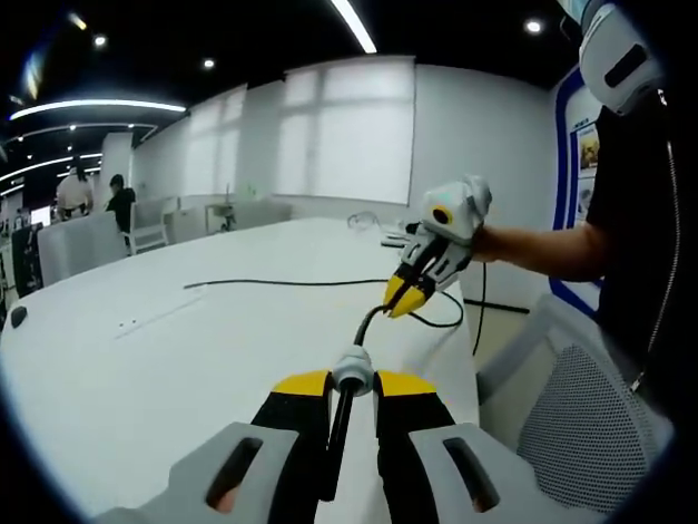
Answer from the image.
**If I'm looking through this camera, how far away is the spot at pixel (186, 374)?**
0.25 meters

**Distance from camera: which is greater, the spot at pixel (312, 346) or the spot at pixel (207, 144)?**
the spot at pixel (207, 144)

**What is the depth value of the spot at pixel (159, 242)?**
2.19 meters

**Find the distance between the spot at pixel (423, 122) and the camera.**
2.10 meters

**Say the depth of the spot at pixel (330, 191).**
2.66 meters

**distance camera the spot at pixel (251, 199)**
3.05 meters

